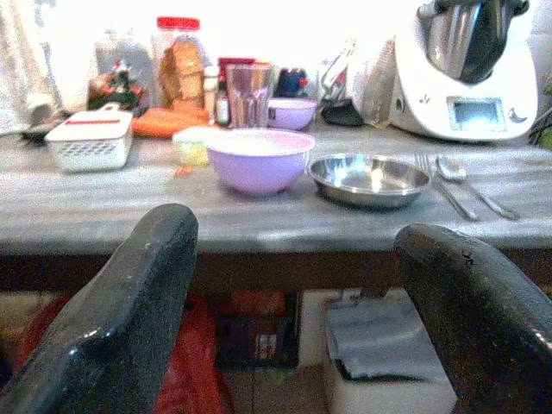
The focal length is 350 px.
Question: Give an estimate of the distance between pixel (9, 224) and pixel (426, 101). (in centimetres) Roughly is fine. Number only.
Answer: 75

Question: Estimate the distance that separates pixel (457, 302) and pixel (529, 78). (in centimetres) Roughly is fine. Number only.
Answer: 91

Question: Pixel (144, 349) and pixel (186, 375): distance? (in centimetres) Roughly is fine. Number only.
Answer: 58

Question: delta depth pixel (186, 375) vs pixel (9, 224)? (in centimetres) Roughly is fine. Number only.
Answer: 21

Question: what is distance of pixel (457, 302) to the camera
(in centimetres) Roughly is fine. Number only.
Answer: 7

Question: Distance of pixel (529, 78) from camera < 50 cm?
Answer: No.

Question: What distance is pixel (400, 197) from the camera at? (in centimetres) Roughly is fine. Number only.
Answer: 39

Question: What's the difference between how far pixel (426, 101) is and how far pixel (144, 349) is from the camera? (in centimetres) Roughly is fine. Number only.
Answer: 68

